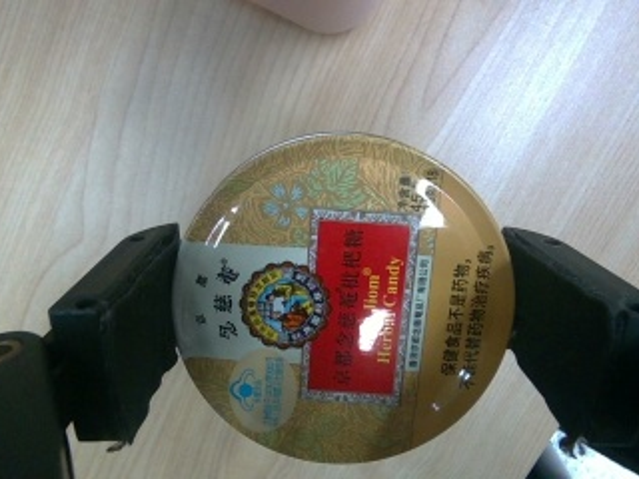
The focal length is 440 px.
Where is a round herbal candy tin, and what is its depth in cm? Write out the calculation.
Location: (346, 292)
Endpoints: (174, 298), (512, 298)
Size in the image = 512 − 174 = 338 px
Physical size ≈ 6.8 cm
Depth = focal length × physical size / size in the image = 440 × 6.8 / 338 = 8.9 cm
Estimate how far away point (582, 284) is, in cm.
7.1
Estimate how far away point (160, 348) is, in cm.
8.4
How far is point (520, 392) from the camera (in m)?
0.20
